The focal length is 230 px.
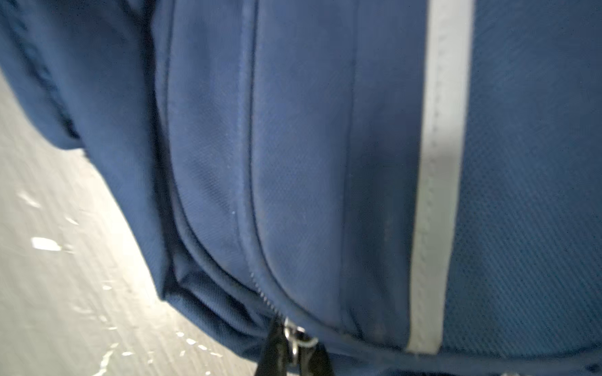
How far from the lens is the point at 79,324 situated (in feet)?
0.45

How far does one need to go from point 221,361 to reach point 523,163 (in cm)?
19.0

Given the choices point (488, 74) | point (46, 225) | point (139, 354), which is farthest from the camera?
point (139, 354)

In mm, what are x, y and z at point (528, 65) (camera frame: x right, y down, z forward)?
(56, -28, 58)

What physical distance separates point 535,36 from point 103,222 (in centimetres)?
19.4

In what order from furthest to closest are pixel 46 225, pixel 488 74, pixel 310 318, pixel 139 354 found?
pixel 139 354 > pixel 46 225 > pixel 310 318 > pixel 488 74

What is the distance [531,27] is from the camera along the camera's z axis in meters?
0.06

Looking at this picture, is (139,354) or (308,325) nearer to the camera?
(308,325)

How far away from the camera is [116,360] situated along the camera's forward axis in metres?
0.14

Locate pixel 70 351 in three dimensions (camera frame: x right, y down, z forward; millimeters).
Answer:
(-142, 94, 137)

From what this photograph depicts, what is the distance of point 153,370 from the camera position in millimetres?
149

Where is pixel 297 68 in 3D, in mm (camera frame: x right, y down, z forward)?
(-1, -32, 65)

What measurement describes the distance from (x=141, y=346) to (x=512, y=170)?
0.21 m

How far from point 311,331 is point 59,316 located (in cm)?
16.0

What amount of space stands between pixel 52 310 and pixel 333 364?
16.4 centimetres

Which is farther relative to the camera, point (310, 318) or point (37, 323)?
point (37, 323)

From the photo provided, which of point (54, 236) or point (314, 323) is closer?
point (314, 323)

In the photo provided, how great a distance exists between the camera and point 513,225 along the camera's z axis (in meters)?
0.07

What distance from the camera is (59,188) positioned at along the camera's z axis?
4.85 inches

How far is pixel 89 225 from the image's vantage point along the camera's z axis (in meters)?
0.13

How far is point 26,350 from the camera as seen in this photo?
13.2 centimetres

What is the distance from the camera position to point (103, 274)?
0.13 meters

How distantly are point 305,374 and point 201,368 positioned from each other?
13.5cm
